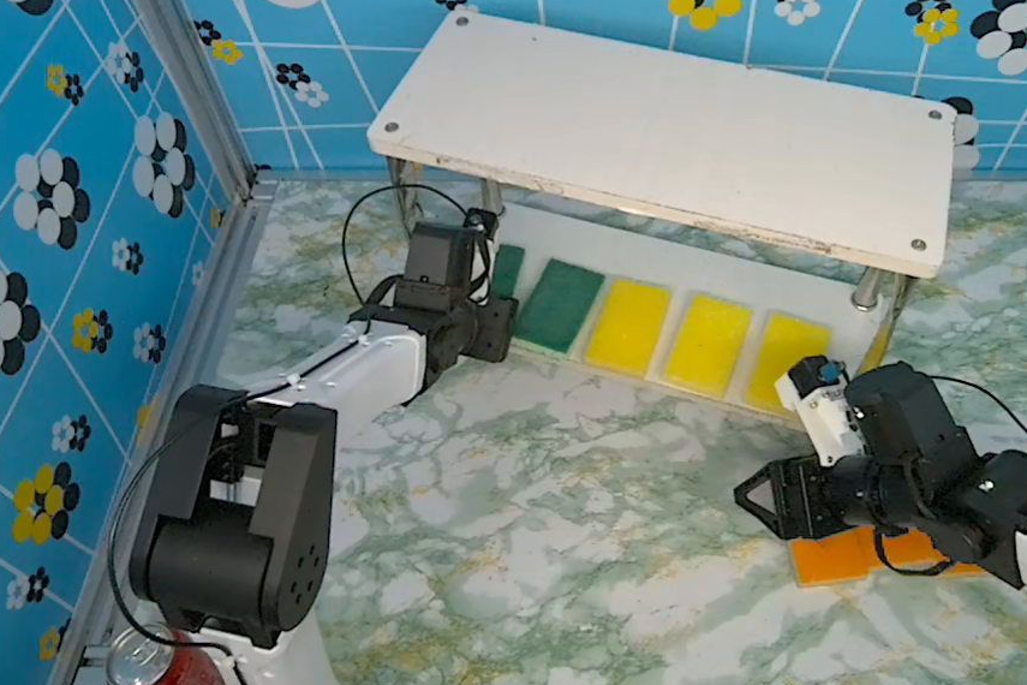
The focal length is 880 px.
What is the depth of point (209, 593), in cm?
49.0
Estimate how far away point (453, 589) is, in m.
0.876
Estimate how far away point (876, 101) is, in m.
0.815
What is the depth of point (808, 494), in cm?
72.9
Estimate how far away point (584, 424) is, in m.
0.990
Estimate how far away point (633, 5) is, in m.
1.068
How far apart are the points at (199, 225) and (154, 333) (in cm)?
17.8
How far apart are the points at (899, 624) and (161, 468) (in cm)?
68.0
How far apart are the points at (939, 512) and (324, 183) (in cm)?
92.1
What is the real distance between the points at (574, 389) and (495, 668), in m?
0.306
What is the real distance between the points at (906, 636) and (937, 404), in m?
0.323
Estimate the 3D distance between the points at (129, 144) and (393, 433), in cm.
45.0
